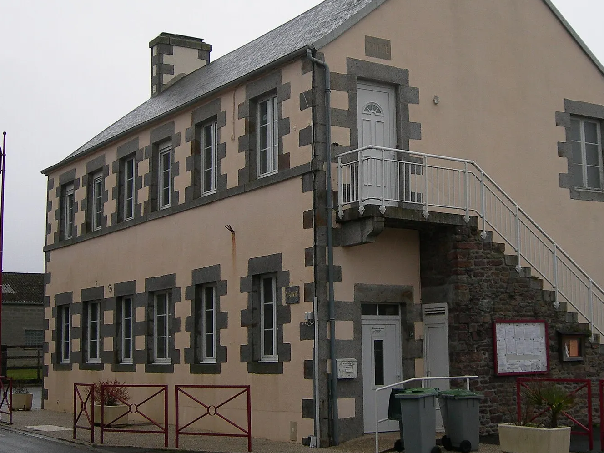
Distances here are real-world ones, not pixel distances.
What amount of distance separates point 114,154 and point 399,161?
34.0ft

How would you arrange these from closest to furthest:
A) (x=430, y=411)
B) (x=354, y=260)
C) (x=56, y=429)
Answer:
(x=430, y=411) < (x=354, y=260) < (x=56, y=429)

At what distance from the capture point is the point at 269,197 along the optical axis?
16191mm

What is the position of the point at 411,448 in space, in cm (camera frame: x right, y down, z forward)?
(148, 298, 1254)

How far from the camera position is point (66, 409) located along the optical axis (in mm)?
23894

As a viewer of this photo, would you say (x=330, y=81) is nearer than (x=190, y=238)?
Yes

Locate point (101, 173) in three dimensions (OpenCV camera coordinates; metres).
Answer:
(-5.10, -1.37, 23.90)

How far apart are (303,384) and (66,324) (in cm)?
1224

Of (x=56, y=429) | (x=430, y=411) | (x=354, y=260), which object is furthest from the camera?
(x=56, y=429)

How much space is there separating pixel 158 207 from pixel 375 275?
7.03 metres

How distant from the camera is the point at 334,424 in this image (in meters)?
14.4

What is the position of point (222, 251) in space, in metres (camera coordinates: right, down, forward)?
(-1.49, 0.46, 17.60)

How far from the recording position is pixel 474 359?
580 inches

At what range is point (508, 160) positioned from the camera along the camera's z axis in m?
17.3

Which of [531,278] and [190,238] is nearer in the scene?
[531,278]

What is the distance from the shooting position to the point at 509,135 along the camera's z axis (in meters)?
17.4

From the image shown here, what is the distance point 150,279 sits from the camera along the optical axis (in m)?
20.4

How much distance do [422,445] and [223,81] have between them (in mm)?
8859

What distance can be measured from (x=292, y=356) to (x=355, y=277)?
164cm

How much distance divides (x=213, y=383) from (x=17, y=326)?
34.9 metres

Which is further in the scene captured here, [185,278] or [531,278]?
[185,278]

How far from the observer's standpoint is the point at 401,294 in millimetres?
15630

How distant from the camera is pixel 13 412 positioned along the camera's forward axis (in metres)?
23.0
